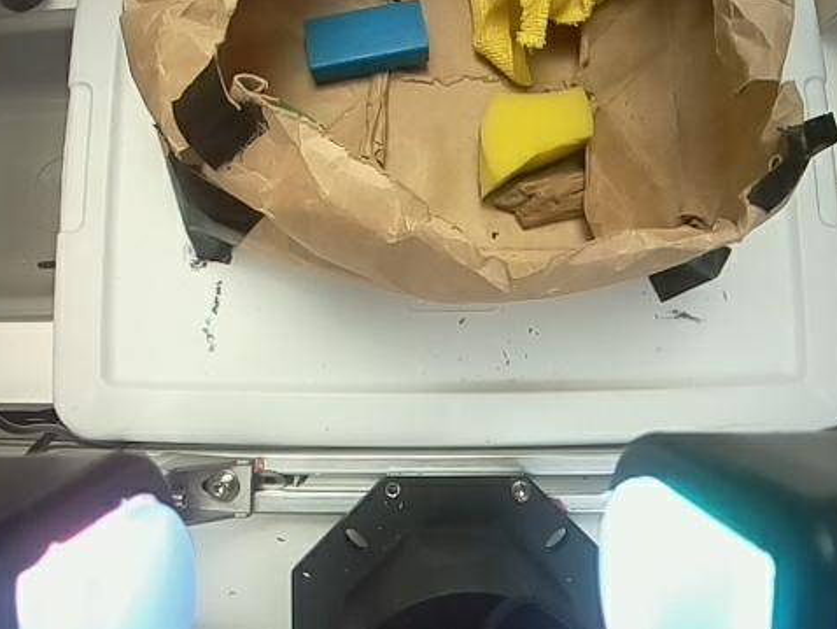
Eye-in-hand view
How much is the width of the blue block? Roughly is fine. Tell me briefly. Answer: Measured across, the blue block comes to 3 centimetres.
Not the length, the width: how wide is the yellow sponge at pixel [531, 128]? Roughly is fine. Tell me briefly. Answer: The yellow sponge at pixel [531, 128] measures 4 centimetres across.
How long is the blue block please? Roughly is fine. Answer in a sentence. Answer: Judging from the image, the blue block is about 6 centimetres long.
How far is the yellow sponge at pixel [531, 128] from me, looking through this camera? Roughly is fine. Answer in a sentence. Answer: The depth of the yellow sponge at pixel [531, 128] is 27 centimetres.
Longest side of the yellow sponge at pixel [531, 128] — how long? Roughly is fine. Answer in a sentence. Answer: Judging from the image, the yellow sponge at pixel [531, 128] is about 6 centimetres long.
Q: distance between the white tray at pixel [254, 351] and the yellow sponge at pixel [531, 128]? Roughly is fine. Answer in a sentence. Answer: From the white tray at pixel [254, 351] to the yellow sponge at pixel [531, 128] it is 17 centimetres.
